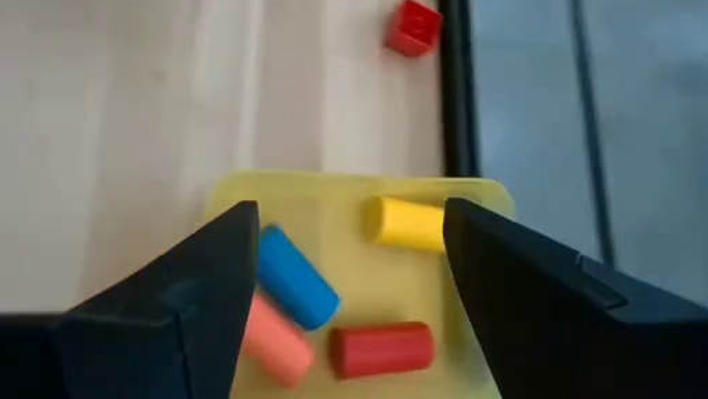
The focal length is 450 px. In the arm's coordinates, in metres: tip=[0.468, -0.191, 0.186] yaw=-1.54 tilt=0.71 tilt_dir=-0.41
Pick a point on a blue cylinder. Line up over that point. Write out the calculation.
Blue cylinder: pixel (297, 287)
Spot straight below the gripper: (220, 256)
Gap right in the picture ≈ 0.037 m
Gap up in the picture ≈ -0.018 m
Picture right, in the arm's axes = (cos(yaw), sin(yaw)) = (cos(-1.54), sin(-1.54)) = (0.031, -1.000)
Picture up, in the arm's axes = (-sin(yaw), cos(yaw)) = (1.000, 0.031)
Move = gap right × picture right + gap up × picture up = 0.037 × (0.031, -1.000) + (-0.018) × (1.000, 0.031) = (-0.017, -0.038) m
New position = tip + move = (0.468, -0.191) + (-0.017, -0.038) = (0.451, -0.229) m
Distance to move = √((-0.017)² + (-0.038)²) = 0.042 m
Lined up before moving (within 0.02 m)? 0.042 ≥ 0.02, so no
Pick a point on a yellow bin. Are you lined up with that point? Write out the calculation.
Yellow bin: pixel (392, 283)
Spot straight below the gripper: (220, 256)
Gap right in the picture ≈ 0.119 m
Gap up in the picture ≈ -0.017 m
Picture right, in the arm's axes = (cos(yaw), sin(yaw)) = (cos(-1.54), sin(-1.54)) = (0.031, -1.000)
Picture up, in the arm's axes = (-sin(yaw), cos(yaw)) = (1.000, 0.031)
Move = gap right × picture right + gap up × picture up = 0.119 × (0.031, -1.000) + (-0.017) × (1.000, 0.031) = (-0.013, -0.120) m
New position = tip + move = (0.468, -0.191) + (-0.013, -0.120) = (0.455, -0.311) m
Distance to move = √((-0.013)² + (-0.120)²) = 0.121 m
Lined up (within 0.02 m)? 0.121 ≥ 0.02, so no
